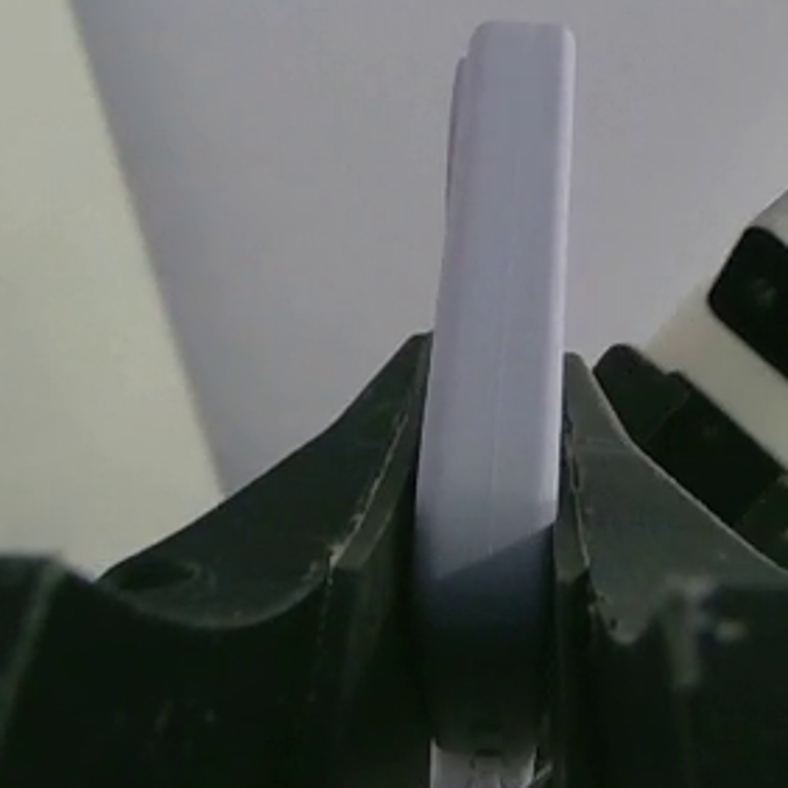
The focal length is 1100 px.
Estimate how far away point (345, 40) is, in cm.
79.7
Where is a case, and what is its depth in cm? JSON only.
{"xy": [509, 205], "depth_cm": 11.3}
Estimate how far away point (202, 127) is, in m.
0.807
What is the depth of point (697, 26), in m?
0.792
